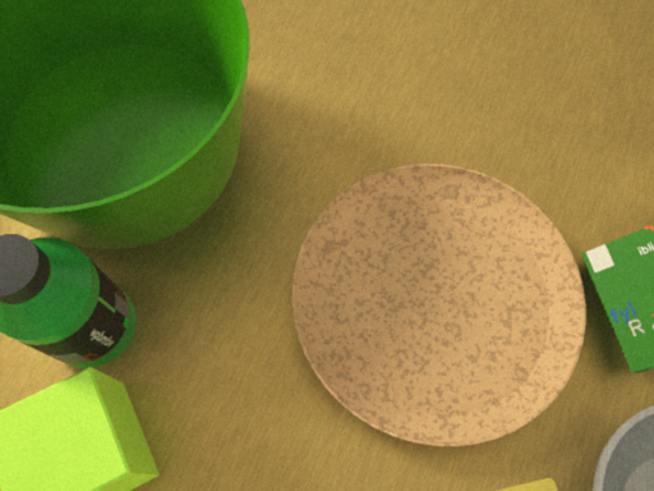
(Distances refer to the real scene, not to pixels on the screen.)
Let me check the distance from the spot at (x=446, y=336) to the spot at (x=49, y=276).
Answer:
roughly 22 cm
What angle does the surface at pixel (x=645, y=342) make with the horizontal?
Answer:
roughly 39°
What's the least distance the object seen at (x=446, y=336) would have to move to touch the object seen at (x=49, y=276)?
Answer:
roughly 10 cm
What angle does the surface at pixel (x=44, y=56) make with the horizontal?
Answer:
roughly 79°
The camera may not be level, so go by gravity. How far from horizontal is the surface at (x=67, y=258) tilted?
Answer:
roughly 57°
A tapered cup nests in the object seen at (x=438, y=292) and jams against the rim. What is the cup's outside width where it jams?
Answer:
roughly 17 cm
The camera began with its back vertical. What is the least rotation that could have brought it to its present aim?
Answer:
roughly 69°
